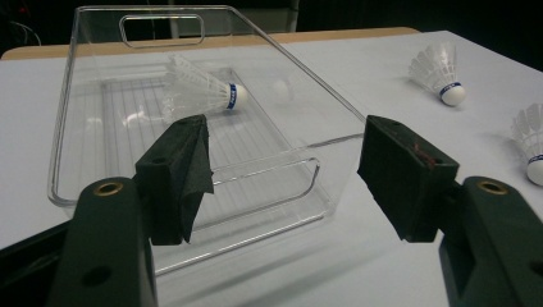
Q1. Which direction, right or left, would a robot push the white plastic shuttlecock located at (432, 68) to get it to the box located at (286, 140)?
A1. Left

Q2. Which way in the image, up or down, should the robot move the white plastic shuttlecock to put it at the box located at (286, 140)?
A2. Down

